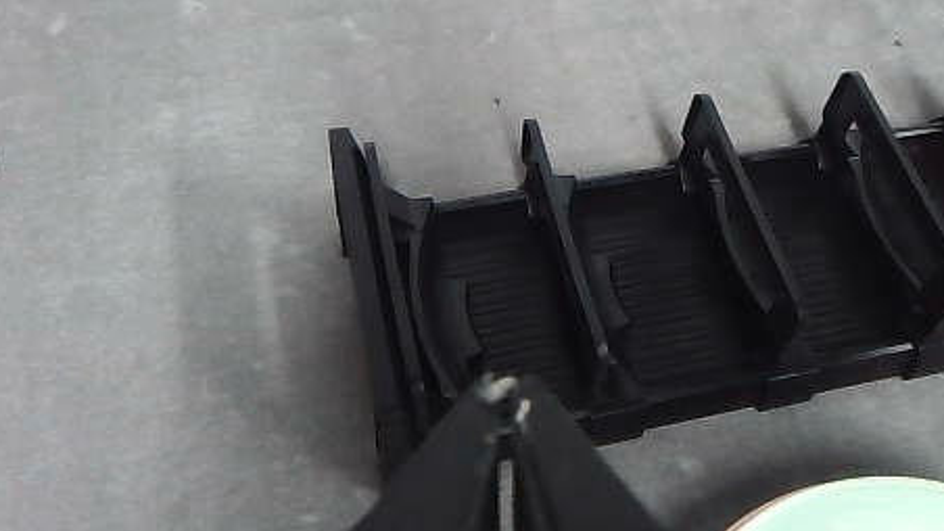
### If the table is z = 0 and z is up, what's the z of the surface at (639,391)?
about 0.022 m

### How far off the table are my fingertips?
about 0.252 m

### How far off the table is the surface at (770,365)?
about 0.029 m

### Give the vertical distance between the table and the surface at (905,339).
about 0.020 m

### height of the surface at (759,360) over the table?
about 0.022 m

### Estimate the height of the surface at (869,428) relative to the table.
about 0.000 m

